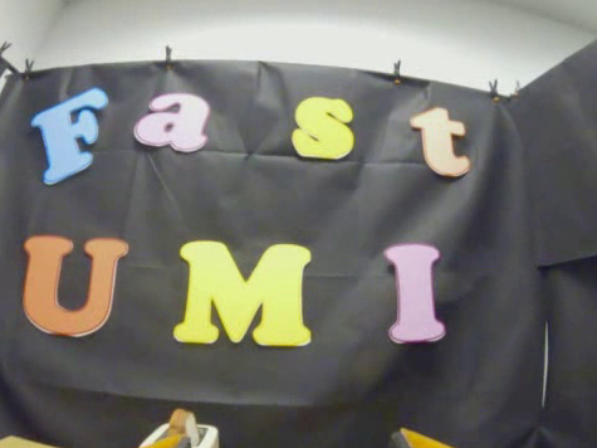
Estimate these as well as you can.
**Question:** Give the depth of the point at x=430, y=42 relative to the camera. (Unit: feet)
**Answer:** 5.3 ft

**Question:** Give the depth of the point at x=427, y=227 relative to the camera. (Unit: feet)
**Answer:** 3.7 ft

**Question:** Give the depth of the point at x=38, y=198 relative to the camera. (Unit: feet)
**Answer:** 3.8 ft

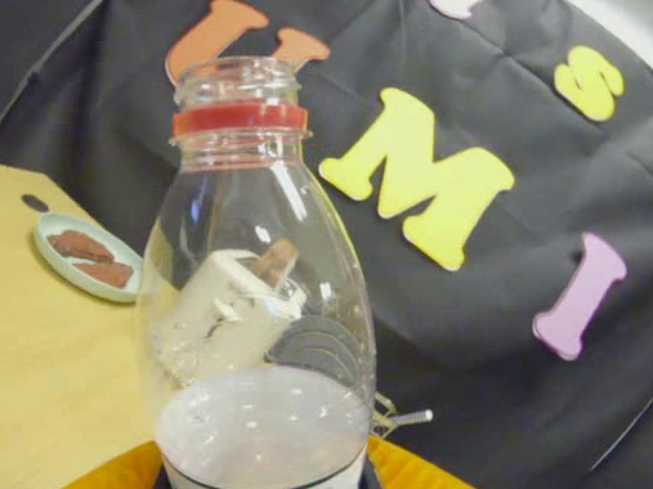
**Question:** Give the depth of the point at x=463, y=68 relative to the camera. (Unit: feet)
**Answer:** 2.8 ft

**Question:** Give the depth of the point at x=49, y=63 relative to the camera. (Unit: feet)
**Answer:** 2.8 ft

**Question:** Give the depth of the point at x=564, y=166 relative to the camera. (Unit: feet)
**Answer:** 2.8 ft

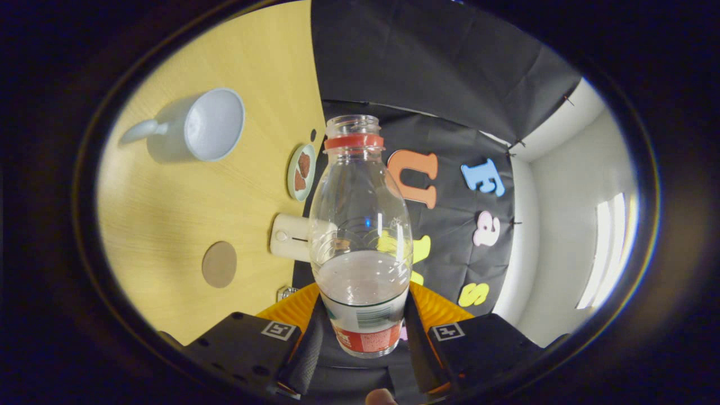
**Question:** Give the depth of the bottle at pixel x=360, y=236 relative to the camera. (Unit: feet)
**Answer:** 0.3 ft

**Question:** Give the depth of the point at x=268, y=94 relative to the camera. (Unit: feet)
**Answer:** 1.0 ft

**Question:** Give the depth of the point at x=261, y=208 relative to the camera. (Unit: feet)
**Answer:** 1.4 ft

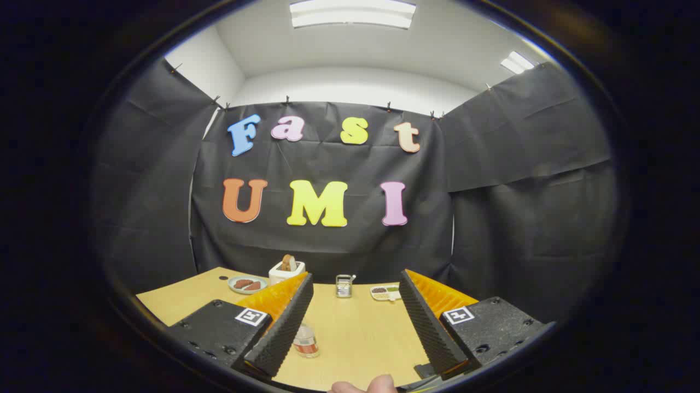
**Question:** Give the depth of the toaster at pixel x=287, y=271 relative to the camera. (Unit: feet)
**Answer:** 2.2 ft

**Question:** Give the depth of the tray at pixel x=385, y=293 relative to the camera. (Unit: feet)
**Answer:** 2.3 ft

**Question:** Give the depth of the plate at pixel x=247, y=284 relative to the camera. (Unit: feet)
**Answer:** 2.2 ft

